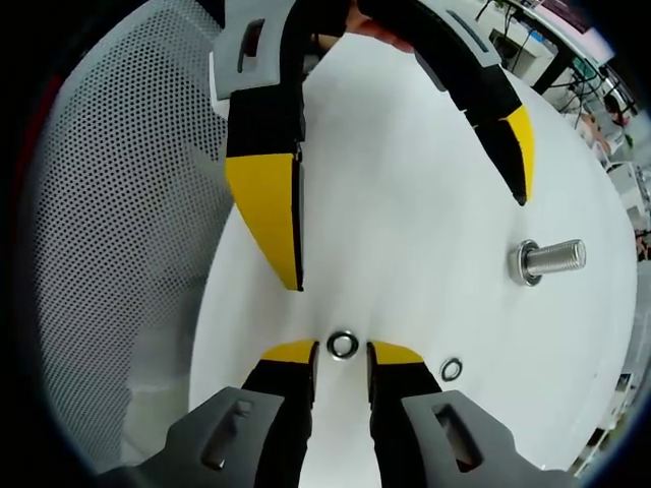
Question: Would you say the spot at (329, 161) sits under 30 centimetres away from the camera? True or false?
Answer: True.

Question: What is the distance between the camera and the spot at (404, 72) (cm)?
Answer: 16.0 centimetres.

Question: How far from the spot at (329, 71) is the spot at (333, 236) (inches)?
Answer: 6.6 inches.

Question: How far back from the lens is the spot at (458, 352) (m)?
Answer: 0.117 metres.

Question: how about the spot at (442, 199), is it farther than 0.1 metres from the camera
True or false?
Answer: True.

